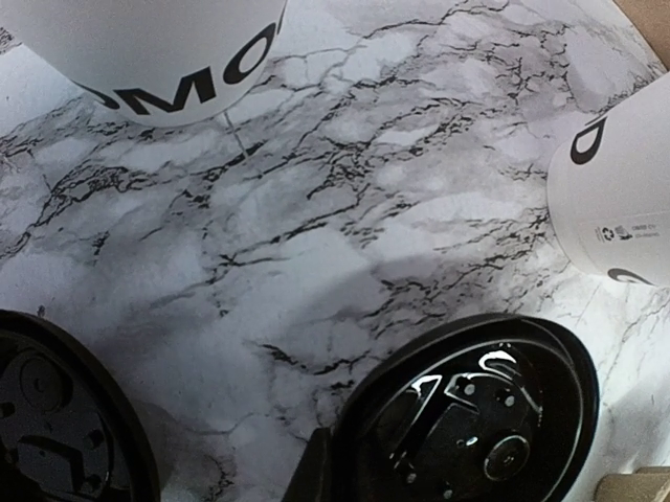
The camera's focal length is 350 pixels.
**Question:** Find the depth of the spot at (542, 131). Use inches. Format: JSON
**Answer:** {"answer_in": 4.8}

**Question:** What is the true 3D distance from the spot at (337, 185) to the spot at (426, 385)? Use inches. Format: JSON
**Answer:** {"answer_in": 2.5}

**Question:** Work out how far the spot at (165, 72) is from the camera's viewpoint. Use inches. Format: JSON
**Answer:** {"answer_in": 2.4}

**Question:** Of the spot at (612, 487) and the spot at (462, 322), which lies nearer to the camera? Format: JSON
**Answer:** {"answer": "spot at (462, 322)"}

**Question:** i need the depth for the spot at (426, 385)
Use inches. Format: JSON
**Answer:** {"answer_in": 3.6}

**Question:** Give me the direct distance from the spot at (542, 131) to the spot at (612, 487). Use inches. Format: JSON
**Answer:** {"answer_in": 6.9}

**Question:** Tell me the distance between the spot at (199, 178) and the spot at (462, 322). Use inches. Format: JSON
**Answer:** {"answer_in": 3.3}

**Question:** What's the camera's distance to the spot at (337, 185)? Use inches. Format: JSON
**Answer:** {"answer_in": 4.1}

